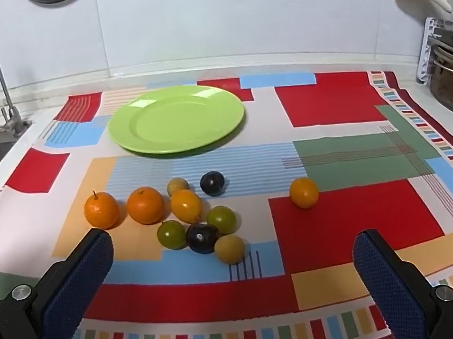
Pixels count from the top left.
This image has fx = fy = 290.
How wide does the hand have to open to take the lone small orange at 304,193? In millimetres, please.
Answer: roughly 32 millimetres
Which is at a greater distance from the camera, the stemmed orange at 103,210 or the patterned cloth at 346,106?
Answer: the patterned cloth
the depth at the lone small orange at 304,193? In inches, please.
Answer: roughly 11.5 inches
